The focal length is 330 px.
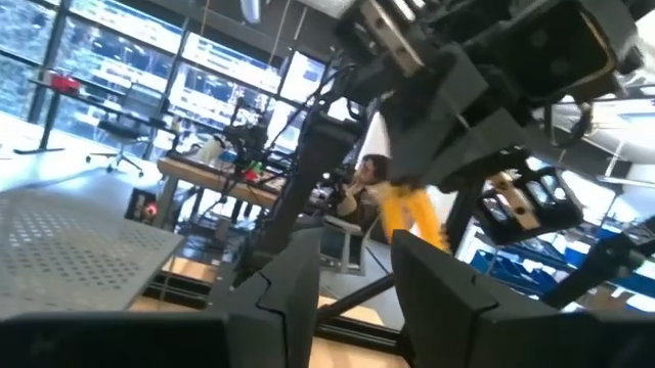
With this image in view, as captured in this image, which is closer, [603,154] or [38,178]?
[38,178]

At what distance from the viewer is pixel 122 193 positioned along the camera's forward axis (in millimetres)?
3307

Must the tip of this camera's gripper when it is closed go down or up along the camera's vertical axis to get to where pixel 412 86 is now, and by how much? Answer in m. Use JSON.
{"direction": "up", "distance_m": 0.076}

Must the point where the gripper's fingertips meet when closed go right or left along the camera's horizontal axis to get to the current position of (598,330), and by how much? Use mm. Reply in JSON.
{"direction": "right", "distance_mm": 19}

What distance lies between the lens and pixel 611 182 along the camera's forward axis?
15.297ft

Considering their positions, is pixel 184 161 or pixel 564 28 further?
pixel 184 161

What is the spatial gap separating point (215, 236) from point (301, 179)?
240.7cm

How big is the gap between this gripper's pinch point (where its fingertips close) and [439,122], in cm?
8.7

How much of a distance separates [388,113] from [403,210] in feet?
0.217

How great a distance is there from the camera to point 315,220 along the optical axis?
2280 millimetres

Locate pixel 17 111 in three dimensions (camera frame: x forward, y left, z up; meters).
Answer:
(3.768, 3.579, 0.865)

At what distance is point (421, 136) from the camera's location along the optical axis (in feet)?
0.517

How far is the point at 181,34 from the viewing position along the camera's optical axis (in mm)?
3998

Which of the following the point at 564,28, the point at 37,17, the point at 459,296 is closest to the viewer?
the point at 459,296

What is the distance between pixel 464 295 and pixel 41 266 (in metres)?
0.396

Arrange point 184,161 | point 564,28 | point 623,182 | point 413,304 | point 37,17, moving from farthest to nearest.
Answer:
point 623,182 > point 37,17 > point 184,161 > point 564,28 > point 413,304

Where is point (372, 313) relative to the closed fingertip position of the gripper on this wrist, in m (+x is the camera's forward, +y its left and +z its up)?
(0.729, -0.097, -0.301)

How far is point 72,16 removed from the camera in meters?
3.795

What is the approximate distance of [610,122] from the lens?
4.190m

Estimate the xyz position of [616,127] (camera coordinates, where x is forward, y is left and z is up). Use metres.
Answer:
(4.178, -3.661, 0.765)

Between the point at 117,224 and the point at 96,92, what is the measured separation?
4.366 m

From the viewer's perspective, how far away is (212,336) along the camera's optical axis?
0.035 meters

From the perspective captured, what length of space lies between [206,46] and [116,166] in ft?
5.879

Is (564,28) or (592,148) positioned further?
(592,148)

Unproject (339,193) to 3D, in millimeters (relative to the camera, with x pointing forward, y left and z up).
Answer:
(2318, -67, -46)

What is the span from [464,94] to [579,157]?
567.4cm

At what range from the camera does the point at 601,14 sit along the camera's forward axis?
0.163 metres
